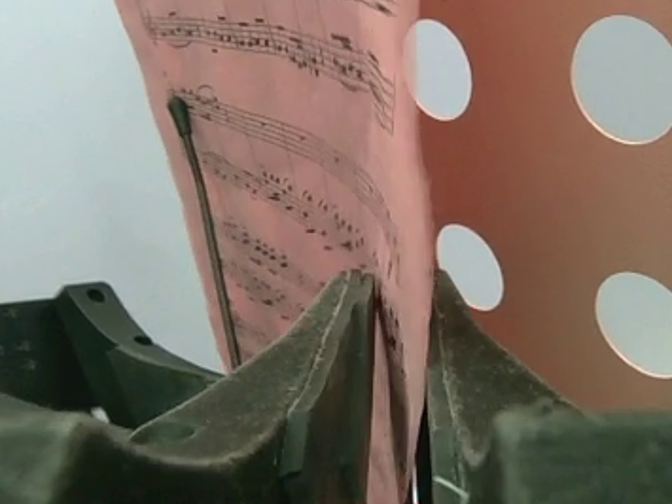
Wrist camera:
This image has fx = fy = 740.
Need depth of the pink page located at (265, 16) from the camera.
14.6 centimetres
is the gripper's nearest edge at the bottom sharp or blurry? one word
Blurry
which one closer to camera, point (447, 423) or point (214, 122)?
point (447, 423)
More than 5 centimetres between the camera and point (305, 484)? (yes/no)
yes
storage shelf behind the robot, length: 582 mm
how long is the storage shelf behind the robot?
The storage shelf behind the robot is 582 mm long.
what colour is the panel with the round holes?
orange-red
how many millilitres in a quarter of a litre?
250 ml
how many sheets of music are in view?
just one
